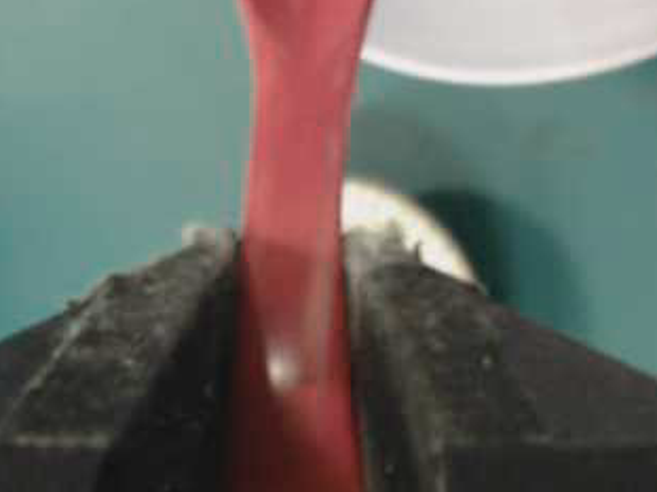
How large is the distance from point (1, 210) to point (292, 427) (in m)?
0.24

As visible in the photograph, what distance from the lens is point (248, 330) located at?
0.16m

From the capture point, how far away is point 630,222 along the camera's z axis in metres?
0.31

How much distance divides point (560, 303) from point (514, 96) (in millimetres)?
49

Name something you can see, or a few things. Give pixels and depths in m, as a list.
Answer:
- spoon [301, 5]: 0.168 m

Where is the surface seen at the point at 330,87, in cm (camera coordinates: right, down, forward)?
(0.0, -1.9, 16.6)

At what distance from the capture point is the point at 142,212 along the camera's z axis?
0.36 m

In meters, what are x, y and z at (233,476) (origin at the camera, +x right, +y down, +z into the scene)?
(-0.011, 0.026, 0.154)

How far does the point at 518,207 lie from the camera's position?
12.50 inches

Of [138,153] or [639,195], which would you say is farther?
[138,153]

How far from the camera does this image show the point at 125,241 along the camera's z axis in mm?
362

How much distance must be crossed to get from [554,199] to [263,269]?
6.57 inches

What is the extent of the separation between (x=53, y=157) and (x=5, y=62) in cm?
3.1

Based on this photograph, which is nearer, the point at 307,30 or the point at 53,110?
the point at 307,30

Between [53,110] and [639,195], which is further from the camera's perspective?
[53,110]

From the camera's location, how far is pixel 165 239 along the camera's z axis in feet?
1.17

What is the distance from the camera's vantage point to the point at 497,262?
320 millimetres

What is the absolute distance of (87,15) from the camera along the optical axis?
0.36 meters
